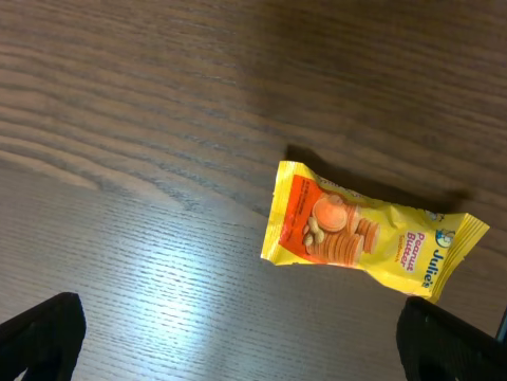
Operator: What about the orange biscuit packet located at (368, 235), within 0.08 meters of the jaw tips?
[a] Yes
[b] No
Robot: [b]
